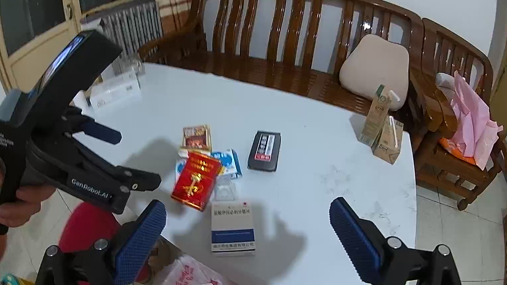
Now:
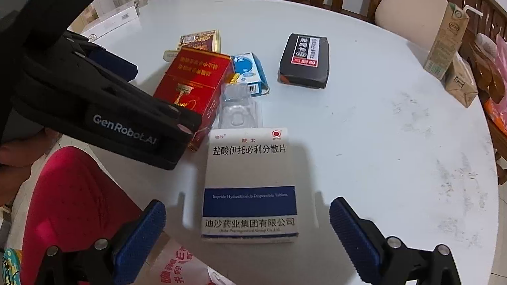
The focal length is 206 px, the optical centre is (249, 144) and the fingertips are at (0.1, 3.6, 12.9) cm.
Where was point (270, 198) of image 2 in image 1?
[242, 234]
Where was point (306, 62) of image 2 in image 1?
[263, 157]
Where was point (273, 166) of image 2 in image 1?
[243, 221]
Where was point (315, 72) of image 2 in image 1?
[268, 164]
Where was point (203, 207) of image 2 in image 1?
[211, 239]
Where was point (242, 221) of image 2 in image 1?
[229, 244]
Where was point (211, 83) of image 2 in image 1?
[210, 176]
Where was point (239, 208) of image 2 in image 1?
[228, 239]
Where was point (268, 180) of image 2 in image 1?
[240, 226]
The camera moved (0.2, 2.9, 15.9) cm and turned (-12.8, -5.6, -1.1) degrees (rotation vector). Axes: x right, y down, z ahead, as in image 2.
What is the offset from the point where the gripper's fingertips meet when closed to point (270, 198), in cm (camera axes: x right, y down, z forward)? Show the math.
Match in image 1: (242, 234)
Lens distortion: too large to triangulate
Depth by eye ≈ 12.6 cm
Right of the camera = (x - centre x) · depth / focal length = (270 - 249) · 12.6 / 206 = 1.3 cm
Down from the camera = (y - centre y) · depth / focal length = (198 - 144) · 12.6 / 206 = 3.3 cm
From the fingertips = (right, down, depth) - fingertips = (1.3, 3.3, 12.6) - (0.1, 3.6, 12.9) = (1.2, -0.3, -0.3) cm
Between the fingers? yes
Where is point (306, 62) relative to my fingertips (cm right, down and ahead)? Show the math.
Match in image 1: (263, 157)
Lens distortion: too large to triangulate
Depth by eye ≈ 19.5 cm
Right of the camera ≈ 5.8 cm
Down from the camera ≈ -8.5 cm
From the fingertips = (right, down, depth) - fingertips = (5.8, -8.5, 19.5) - (0.1, 3.6, 12.9) = (5.7, -12.1, 6.6) cm
Between the fingers? no
